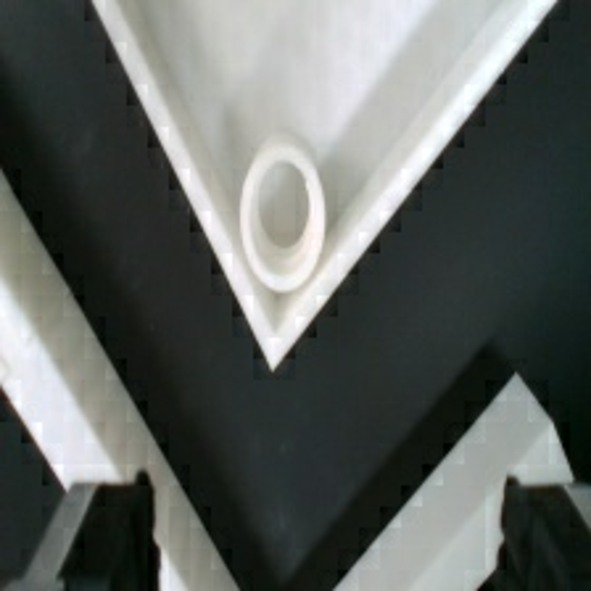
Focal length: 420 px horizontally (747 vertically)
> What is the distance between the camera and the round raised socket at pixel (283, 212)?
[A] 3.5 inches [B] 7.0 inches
[B]
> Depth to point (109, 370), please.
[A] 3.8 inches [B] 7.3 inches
[B]
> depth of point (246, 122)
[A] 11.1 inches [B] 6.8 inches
[B]
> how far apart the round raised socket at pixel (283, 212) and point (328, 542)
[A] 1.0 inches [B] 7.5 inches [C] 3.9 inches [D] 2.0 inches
[C]
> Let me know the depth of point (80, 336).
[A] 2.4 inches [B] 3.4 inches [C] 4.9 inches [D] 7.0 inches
[D]
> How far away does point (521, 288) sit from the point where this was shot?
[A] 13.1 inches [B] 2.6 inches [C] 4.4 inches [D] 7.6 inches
[D]
